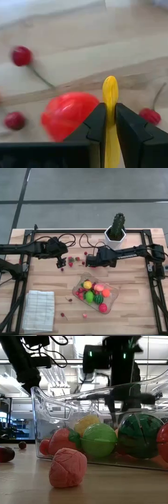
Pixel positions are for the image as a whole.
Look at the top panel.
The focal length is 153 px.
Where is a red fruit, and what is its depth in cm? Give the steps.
Position in the image: (68, 114)
Endpoints: (46, 131), (85, 92)
Span in the image = √((85 − 46)² + (131 − 92)²) = 55 px
Actual span ≈ 5.4 cm
Distance from the camera = focal length × actual span ÷ span in the image = 153 × 5.4 ÷ 55 = 15.0 cm
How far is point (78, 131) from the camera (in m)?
0.065
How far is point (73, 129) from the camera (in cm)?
13.6
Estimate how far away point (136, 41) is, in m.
0.186
